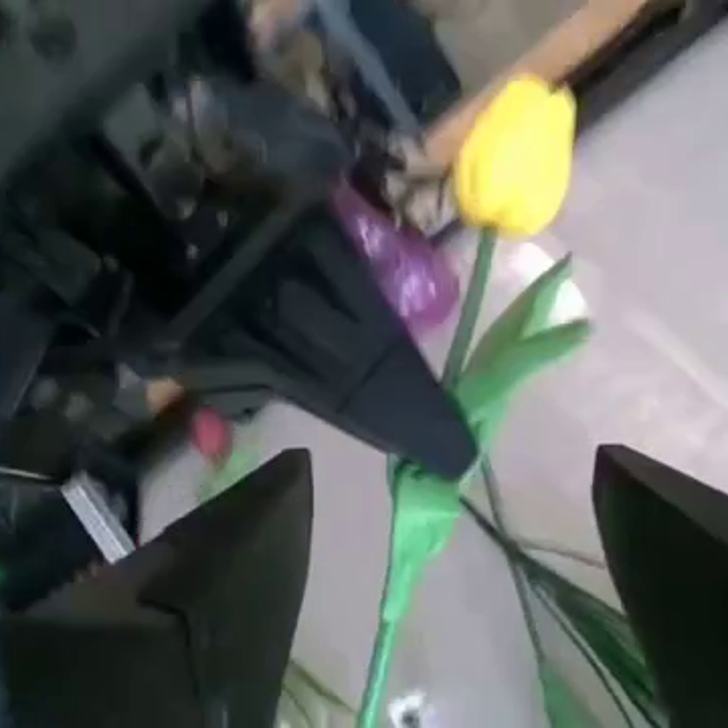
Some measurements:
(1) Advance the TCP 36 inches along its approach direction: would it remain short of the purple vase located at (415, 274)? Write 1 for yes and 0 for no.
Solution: 0
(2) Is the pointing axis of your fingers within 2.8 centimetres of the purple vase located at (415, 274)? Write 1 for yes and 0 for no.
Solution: 0
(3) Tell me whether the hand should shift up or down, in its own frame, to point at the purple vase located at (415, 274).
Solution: down
